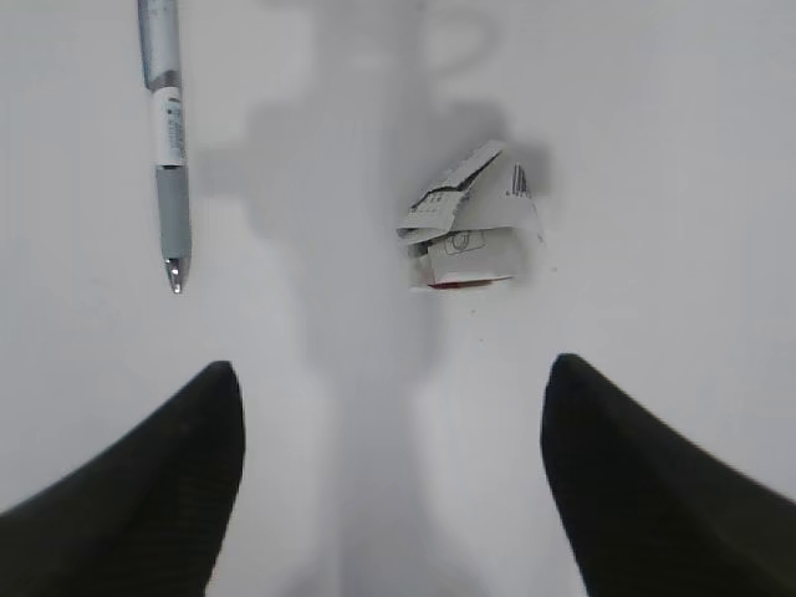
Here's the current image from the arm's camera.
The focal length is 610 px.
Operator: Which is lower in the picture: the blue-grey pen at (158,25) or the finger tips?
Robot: In the picture, the finger tips appear lower than the blue-grey pen at (158,25).
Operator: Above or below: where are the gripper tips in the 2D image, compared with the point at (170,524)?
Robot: In the 2D image, the gripper tips are above the point at (170,524).
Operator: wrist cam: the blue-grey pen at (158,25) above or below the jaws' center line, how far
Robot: Go 0.062 m up.
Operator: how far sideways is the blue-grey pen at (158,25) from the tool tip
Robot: It comes to 0.093 m left.
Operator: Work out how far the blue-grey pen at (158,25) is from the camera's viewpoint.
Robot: The blue-grey pen at (158,25) sits about 0.253 m away.
